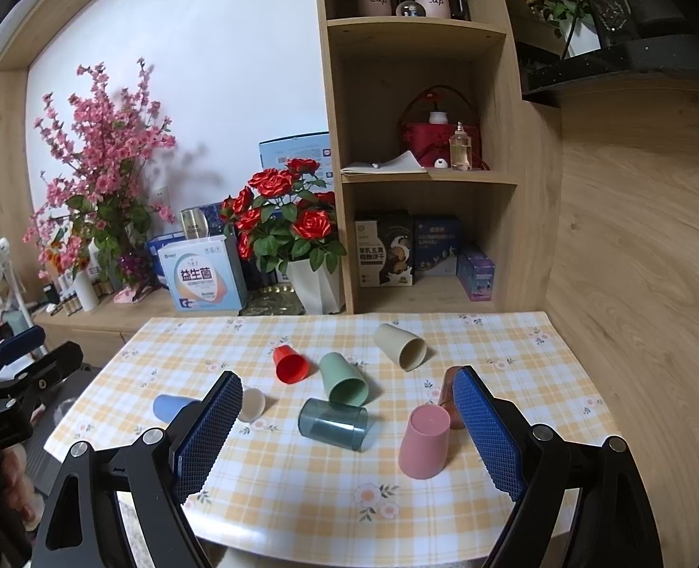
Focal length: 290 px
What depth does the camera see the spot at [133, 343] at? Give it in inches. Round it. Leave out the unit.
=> 27
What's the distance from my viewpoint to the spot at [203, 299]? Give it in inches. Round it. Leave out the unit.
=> 34
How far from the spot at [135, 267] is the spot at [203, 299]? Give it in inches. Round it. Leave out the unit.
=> 19
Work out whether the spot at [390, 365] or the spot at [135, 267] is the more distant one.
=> spot at [135, 267]
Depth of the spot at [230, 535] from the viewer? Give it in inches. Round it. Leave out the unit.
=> 10
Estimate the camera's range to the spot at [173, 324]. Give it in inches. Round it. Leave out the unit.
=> 30
